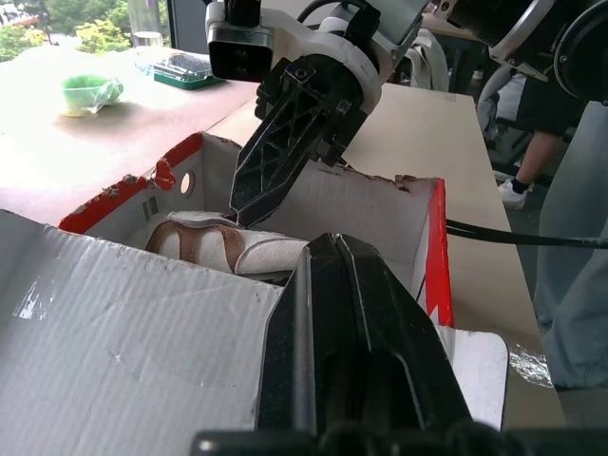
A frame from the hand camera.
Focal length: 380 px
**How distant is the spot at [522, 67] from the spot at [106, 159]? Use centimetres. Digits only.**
40.4

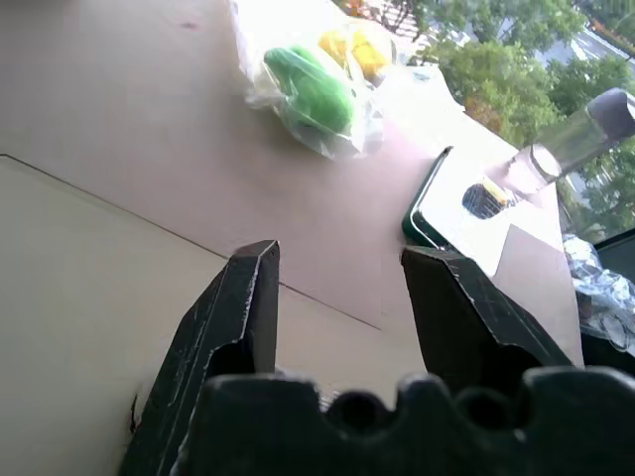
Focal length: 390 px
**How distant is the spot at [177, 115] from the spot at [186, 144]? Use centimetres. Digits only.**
2.9

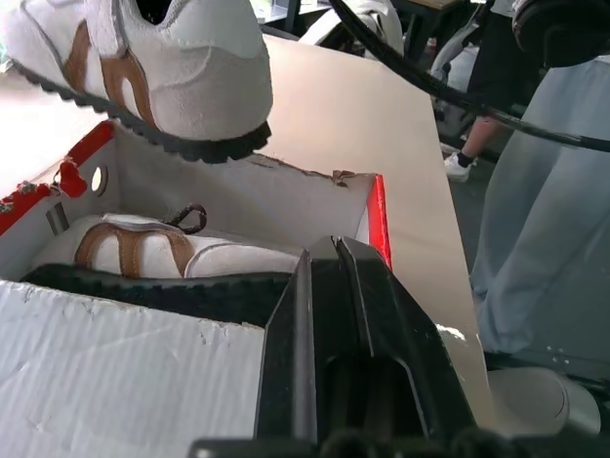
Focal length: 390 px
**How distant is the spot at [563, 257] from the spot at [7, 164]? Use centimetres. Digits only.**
107.5

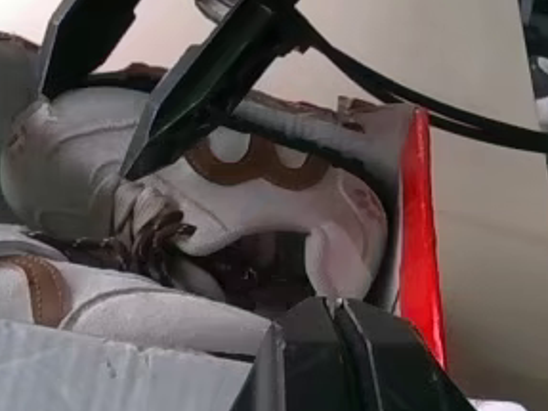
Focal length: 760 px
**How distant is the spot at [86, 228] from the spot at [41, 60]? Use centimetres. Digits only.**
6.4

